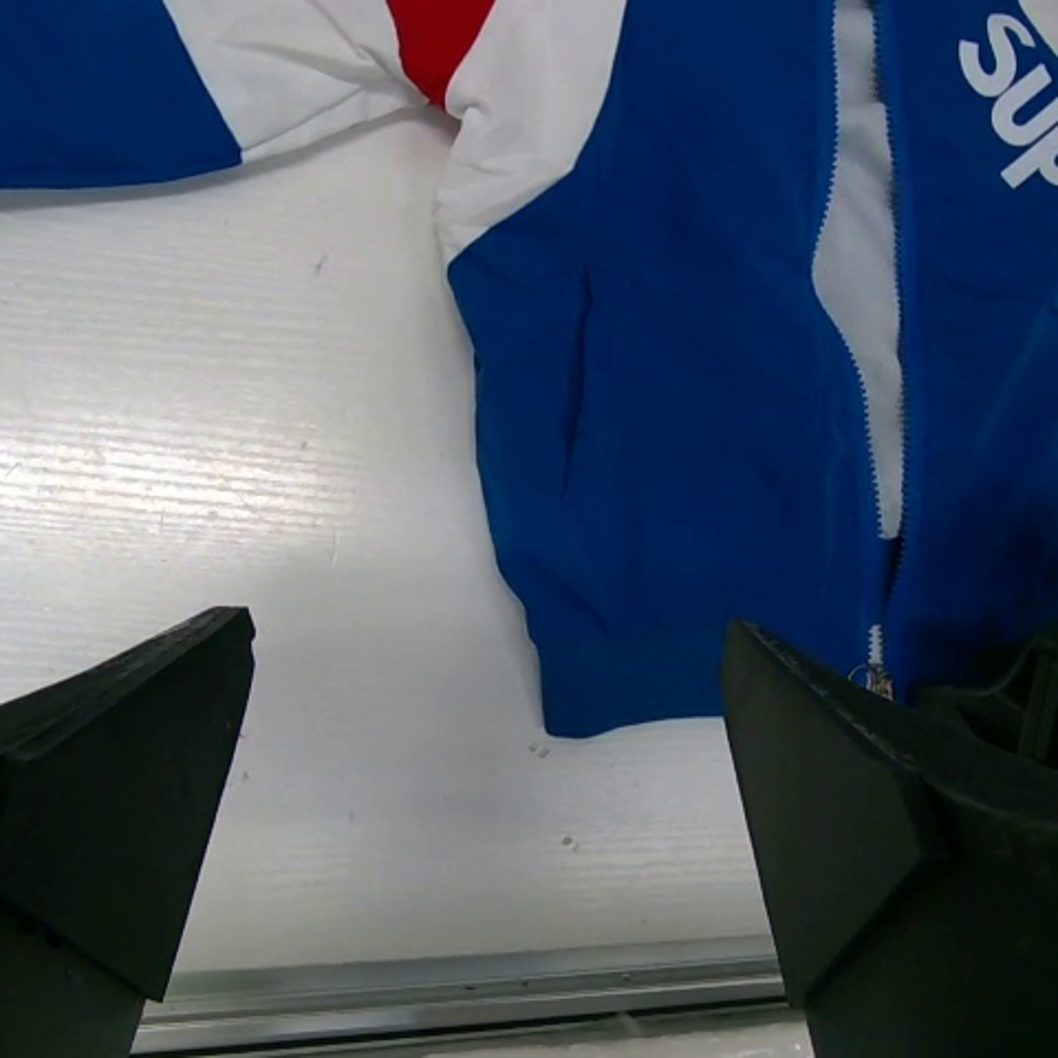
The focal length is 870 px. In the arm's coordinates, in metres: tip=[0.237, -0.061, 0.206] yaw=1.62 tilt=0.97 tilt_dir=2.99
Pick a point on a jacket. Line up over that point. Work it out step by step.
Jacket: pixel (836, 307)
Going straight down, the gripper lands at: (365, 607)
Gap right in the picture ≈ 0.209 m
Gap up in the picture ≈ 0.135 m
Picture right, in the arm's axes = (cos(yaw), sin(yaw)) = (cos(1.62), sin(1.62)) = (-0.049, 0.999)
Picture up, in the arm's axes = (-sin(yaw), cos(yaw)) = (-0.999, -0.049)
Move = gap right × picture right + gap up × picture up = 0.209 × (-0.049, 0.999) + 0.135 × (-0.999, -0.049) = (-0.145, 0.202) m
New position = tip + move = (0.237, -0.061) + (-0.145, 0.202) = (0.092, 0.141) m
Distance to move = √((-0.145)² + 0.202²) = 0.249 m
Lined up already (within 0.02 m)? 0.249 ≥ 0.02, so no
